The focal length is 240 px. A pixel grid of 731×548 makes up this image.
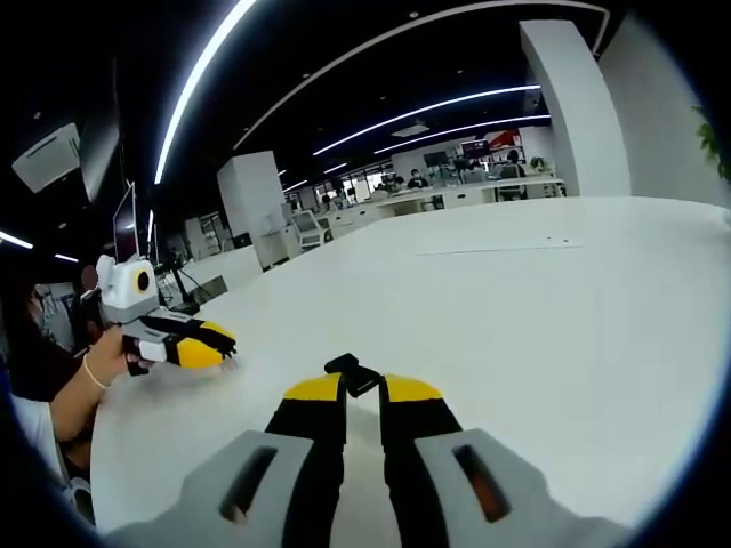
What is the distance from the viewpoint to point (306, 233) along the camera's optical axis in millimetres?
3288

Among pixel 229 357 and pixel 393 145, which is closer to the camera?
pixel 229 357

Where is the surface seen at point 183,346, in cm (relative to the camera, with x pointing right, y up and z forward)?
(-18.7, -7.6, 18.8)

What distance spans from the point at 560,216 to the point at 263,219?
4766 mm

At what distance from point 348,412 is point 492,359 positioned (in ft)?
0.34

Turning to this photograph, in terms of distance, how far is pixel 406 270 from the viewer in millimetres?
369

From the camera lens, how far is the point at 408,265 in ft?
1.26

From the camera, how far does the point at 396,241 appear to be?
587 millimetres

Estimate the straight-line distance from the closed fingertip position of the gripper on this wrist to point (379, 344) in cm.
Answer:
7.7

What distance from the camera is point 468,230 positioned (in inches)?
19.89

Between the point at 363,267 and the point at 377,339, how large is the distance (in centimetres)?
24.1

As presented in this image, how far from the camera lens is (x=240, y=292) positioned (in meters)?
0.51

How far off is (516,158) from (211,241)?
7.05m

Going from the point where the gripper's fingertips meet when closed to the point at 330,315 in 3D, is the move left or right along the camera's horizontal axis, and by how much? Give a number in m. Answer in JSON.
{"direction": "left", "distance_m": 0.052}

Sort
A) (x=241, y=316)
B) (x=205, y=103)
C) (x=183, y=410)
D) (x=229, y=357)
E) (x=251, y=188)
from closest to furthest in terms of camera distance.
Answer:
1. (x=183, y=410)
2. (x=229, y=357)
3. (x=241, y=316)
4. (x=205, y=103)
5. (x=251, y=188)

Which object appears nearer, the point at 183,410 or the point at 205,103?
the point at 183,410

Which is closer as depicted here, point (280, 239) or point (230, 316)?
point (230, 316)

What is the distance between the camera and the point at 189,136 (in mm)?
2566

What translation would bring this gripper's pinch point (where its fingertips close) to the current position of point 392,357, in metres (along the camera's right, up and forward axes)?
(0.011, -0.012, 0.054)

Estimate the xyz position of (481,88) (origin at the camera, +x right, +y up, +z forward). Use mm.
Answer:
(2063, 3272, 2931)

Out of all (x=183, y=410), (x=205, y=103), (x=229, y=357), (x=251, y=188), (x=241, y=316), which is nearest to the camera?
(x=183, y=410)

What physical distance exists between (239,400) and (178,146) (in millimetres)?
4460

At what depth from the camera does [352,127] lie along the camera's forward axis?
14.689ft

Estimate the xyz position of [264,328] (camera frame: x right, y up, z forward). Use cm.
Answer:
(-13.4, -7.3, 29.7)

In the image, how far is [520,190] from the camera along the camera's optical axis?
3.17 m

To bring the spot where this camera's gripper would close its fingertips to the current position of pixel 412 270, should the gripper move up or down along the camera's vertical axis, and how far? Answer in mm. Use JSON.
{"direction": "up", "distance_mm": 60}

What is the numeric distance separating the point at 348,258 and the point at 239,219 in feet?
15.44
